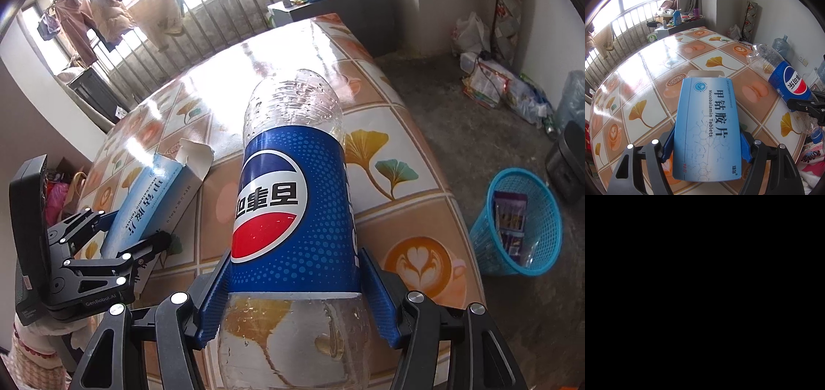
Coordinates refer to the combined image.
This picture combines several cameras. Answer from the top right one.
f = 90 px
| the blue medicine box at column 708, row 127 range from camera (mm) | 91 |
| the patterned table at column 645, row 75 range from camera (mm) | 189 |
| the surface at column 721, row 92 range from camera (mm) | 113 |
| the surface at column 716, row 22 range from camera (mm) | 884 |
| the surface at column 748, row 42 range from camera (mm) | 1049 |
